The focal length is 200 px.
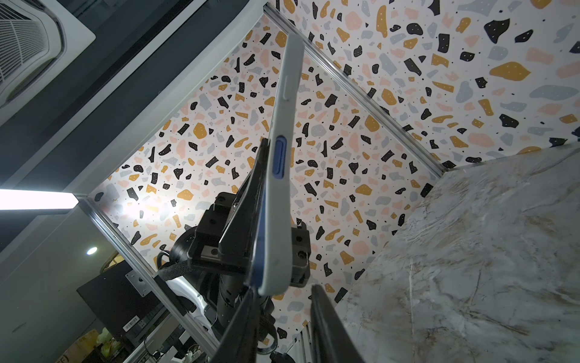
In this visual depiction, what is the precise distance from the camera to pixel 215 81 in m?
0.869

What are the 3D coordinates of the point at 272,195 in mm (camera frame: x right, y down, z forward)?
(-6, 6, 88)

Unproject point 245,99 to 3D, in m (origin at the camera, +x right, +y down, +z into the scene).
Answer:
(-0.169, -0.318, 0.856)

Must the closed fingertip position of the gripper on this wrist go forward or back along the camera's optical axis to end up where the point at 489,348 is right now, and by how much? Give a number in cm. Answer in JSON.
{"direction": "forward", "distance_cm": 19.4}

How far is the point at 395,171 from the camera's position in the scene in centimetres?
80.3

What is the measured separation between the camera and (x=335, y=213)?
0.795 m

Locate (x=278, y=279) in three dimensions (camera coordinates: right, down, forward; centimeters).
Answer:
(-0.3, 3.6, 8.0)

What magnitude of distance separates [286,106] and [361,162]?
767 mm

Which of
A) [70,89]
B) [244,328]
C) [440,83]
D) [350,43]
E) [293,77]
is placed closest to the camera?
[244,328]

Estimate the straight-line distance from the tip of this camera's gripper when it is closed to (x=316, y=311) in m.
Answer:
0.019

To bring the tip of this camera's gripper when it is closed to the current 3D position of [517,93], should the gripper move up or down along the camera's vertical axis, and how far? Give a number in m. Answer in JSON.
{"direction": "up", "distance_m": 0.229}

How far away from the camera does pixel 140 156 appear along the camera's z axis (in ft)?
2.728

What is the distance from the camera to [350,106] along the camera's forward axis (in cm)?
83.1

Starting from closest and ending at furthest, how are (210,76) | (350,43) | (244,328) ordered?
(244,328) < (350,43) < (210,76)

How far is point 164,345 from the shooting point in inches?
30.64

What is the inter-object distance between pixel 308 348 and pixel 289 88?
0.749 meters

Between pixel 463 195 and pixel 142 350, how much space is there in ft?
3.707

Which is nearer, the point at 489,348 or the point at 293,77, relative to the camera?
the point at 293,77

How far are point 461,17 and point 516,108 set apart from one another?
0.235 metres

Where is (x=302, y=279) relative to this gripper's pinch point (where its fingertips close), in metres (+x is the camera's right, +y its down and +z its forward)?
(0.014, 0.029, 0.081)

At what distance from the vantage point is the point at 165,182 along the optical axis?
2.679 ft

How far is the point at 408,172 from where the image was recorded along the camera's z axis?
0.801 metres

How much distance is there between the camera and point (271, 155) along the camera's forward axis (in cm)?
9.7

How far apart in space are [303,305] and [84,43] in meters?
2.088

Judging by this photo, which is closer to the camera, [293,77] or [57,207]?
[293,77]

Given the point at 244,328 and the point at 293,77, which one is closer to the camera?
the point at 244,328

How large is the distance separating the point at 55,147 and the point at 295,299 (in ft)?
7.413
